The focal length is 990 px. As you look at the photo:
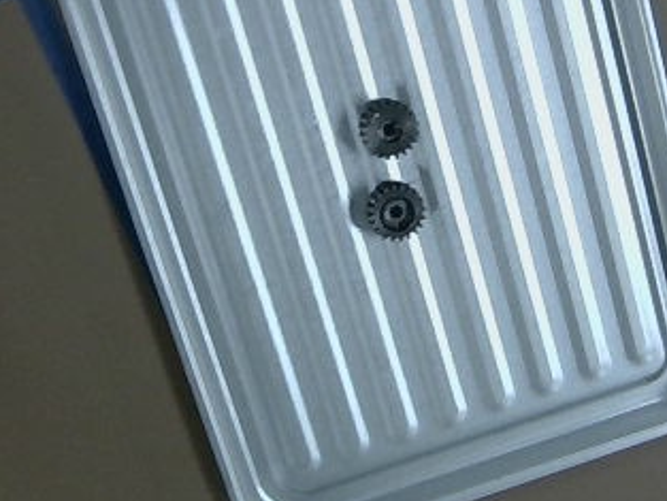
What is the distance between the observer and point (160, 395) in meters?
0.38

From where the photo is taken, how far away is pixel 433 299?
1.251 feet

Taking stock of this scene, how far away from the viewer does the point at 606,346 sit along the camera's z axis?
1.284 feet

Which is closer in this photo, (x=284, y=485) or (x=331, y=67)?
(x=331, y=67)

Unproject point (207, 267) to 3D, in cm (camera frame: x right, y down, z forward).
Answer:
(-4.6, 0.6, 37.0)

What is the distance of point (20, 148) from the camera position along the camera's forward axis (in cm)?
35.7

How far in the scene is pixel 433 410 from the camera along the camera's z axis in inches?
15.42

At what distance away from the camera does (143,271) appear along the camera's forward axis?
37.2cm

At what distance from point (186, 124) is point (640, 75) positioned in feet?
0.56

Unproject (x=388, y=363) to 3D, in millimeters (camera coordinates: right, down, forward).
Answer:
(21, 43, 386)

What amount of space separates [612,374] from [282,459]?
0.13 metres

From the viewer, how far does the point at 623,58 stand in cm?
36.5

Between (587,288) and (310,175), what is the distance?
117 millimetres

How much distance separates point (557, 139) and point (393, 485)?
0.490 ft

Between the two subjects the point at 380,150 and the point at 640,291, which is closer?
the point at 380,150

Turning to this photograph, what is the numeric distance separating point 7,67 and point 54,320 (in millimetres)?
94

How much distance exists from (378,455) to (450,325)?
0.193ft

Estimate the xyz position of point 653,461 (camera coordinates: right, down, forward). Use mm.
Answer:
(131, 86, 409)

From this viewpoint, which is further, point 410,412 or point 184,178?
point 410,412

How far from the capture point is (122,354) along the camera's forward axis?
37.9cm

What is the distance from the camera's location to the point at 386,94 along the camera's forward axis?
1.185 ft
